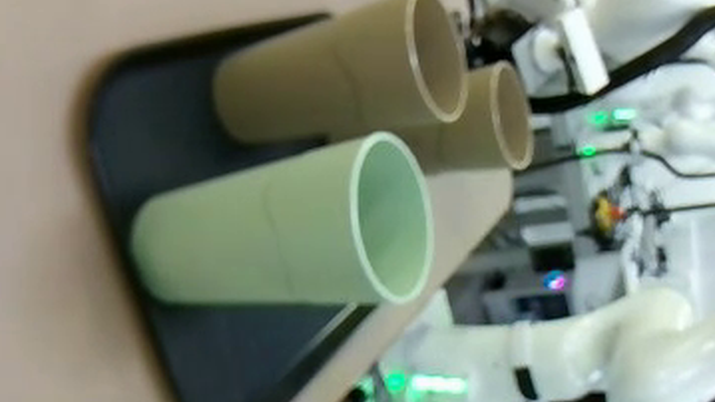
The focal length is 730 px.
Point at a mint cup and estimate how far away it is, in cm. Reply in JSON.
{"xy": [323, 225], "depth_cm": 33.1}
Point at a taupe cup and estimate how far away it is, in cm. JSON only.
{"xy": [377, 66], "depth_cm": 41.4}
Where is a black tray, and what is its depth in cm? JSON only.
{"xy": [239, 363], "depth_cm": 48.3}
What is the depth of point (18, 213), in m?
0.33
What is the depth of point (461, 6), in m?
0.95
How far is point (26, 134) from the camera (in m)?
0.34
